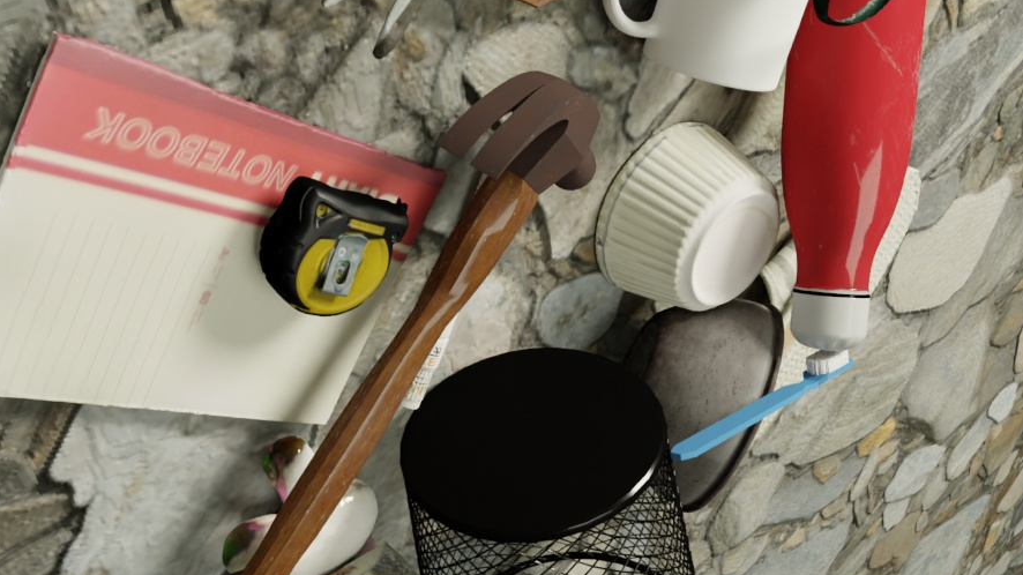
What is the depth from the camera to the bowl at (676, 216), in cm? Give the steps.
Edge pixels: (687, 122), (687, 310)
Actual span across the view ≈ 11.5 cm
Apparent span = 310 − 122 = 188 px
Focal length ≈ 1060 px
Distance = focal length × actual span / apparent span = 1060 × 11.5 / 188 = 64.8 cm
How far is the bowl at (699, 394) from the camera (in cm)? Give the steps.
Edge pixels: (689, 311), (689, 512)
Actual span across the view ≈ 13.0 cm
Apparent span = 512 − 311 = 201 px
Distance = focal length × actual span / apparent span = 1060 × 13.0 / 201 = 68.6 cm
